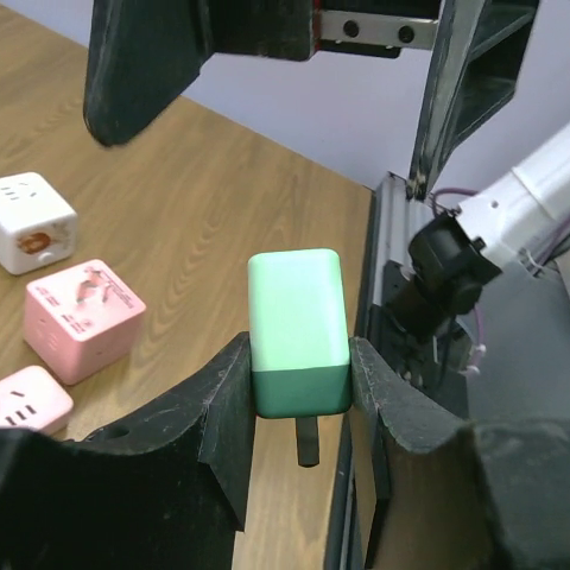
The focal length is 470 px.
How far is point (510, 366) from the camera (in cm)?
60.6
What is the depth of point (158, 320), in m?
0.422
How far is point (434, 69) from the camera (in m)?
0.108
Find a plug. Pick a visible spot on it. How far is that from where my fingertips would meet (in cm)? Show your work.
Where the fingertips would meet: pixel (304, 342), depth ≈ 14.9 cm
Plug: pixel (23, 220), depth ≈ 35.7 cm
Ahead = object depth - fingertip depth = 35.7 - 14.9 = 20.8 cm
Right of the fingertips ≈ -22.7 cm
Down from the fingertips ≈ -7.2 cm
Total distance = √(ahead² + right² + down²) = √(20.8² + (-22.7)² + (-7.2)²) = 31.6 cm
